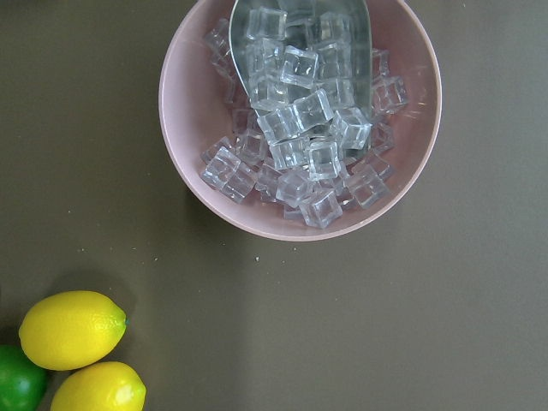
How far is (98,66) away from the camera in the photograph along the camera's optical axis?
0.39m

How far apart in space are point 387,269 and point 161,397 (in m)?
0.26

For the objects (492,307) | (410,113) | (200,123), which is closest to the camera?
(410,113)

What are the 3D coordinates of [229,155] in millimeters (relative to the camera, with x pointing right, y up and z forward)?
(-36, 39, 315)

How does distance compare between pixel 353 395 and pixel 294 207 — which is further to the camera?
pixel 353 395

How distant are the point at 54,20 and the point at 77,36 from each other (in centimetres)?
2.8

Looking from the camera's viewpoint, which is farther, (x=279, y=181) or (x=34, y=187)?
(x=34, y=187)

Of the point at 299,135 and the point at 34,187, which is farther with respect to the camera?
the point at 34,187

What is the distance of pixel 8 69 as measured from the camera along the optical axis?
389mm

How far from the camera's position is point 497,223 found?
370 millimetres

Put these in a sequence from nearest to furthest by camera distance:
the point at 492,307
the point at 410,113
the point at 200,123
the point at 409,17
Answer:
1. the point at 409,17
2. the point at 410,113
3. the point at 200,123
4. the point at 492,307

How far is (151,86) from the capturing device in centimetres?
38.3

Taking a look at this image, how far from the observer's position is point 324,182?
29.9 centimetres

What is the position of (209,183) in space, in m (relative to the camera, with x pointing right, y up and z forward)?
(-0.052, 0.016, 0.314)

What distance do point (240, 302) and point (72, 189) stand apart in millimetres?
199

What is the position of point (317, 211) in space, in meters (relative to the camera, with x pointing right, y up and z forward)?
(0.032, -0.005, 0.296)

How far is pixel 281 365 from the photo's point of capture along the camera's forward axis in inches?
15.14

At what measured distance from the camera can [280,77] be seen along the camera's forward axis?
0.947 feet

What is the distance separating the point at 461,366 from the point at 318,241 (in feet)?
0.59

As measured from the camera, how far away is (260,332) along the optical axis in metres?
0.39

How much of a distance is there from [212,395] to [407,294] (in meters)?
0.21

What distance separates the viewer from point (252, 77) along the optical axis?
293mm
